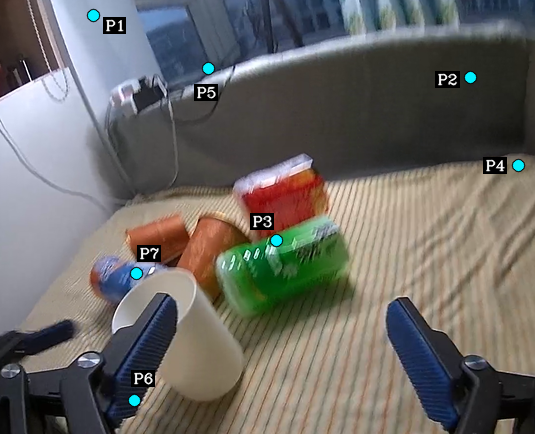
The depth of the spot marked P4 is 11.8 inches.
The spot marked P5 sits 46.6 inches from the camera.
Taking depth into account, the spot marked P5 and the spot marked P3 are 45.5 inches apart.
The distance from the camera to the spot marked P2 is 12.9 inches.
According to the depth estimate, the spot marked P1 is 23.2 inches from the camera.
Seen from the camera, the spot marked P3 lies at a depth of 10.8 inches.
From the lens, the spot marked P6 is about 2.7 inches away.
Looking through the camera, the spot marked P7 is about 11.8 inches away.
